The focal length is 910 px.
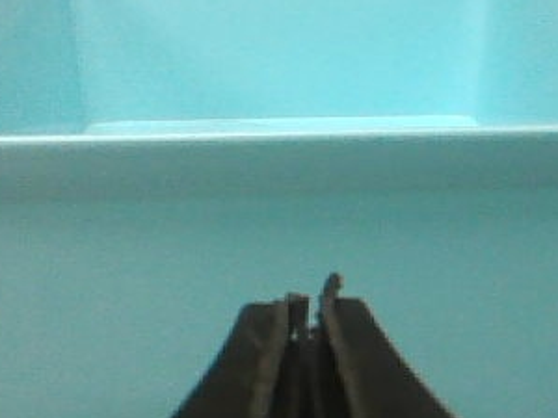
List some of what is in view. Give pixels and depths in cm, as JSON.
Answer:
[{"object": "blue box", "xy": [339, 209], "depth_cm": 20.0}]

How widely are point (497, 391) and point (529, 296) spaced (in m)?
0.028

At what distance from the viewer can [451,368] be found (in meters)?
0.223

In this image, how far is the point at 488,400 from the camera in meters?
0.229

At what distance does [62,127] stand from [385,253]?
266 millimetres

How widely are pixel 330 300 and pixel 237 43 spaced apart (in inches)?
15.20

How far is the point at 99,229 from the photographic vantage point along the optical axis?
20.0 cm

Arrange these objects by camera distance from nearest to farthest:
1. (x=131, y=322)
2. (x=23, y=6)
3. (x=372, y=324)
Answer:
(x=372, y=324) < (x=131, y=322) < (x=23, y=6)

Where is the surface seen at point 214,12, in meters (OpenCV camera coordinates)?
(-0.034, -0.106, 0.484)

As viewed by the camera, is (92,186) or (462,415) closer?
(92,186)

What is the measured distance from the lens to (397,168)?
0.640 ft

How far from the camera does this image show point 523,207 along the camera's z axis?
0.202 metres

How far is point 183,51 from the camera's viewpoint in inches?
19.35

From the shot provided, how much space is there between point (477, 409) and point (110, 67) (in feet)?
1.061

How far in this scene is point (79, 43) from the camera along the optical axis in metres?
0.483

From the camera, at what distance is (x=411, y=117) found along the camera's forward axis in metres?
0.511

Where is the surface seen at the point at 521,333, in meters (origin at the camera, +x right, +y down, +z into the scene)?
(0.058, 0.030, 0.219)

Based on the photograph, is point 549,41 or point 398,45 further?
point 398,45
